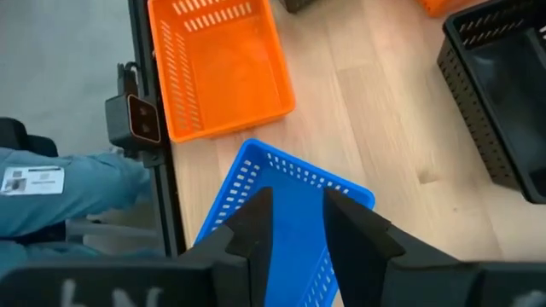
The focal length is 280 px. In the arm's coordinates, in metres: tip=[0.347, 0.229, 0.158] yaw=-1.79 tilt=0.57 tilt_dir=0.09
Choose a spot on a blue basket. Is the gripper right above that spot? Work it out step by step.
Blue basket: pixel (302, 285)
Where the gripper would land: (316, 204)
Error right in the image ~ -0.016 m
Error up in the image ~ -0.075 m
Image right, in the arm's axes = (cos(yaw), sin(yaw)) = (cos(-1.79), sin(-1.79)) = (-0.217, -0.976)
Image up, in the arm's axes = (-sin(yaw), cos(yaw)) = (0.976, -0.217)
Move = error right * image right + error up * image up = -0.016 * (-0.217, -0.976) + (-0.075) * (0.976, -0.217) = (-0.070, 0.032) m
New position = tip + move = (0.347, 0.229) + (-0.070, 0.032) = (0.277, 0.261) m
Distance to move = sqrt((-0.070)**2 + 0.032**2) = 0.077 m
Lined up (within 0.02 m)? 0.077 >= 0.02, so no
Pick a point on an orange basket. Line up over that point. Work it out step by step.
Orange basket: pixel (226, 89)
Where the gripper would land: (316, 204)
Error right in the image ~ -0.093 m
Error up in the image ~ 0.123 m
Image right, in the arm's axes = (cos(yaw), sin(yaw)) = (cos(-1.79), sin(-1.79)) = (-0.217, -0.976)
Image up, in the arm's axes = (-sin(yaw), cos(yaw)) = (0.976, -0.217)
Move = error right * image right + error up * image up = -0.093 * (-0.217, -0.976) + 0.123 * (0.976, -0.217) = (0.140, 0.064) m
New position = tip + move = (0.347, 0.229) + (0.140, 0.064) = (0.487, 0.293) m
Distance to move = sqrt(0.140**2 + 0.064**2) = 0.154 m
Lined up to begin with (within 0.02 m)? 0.154 >= 0.02, so no
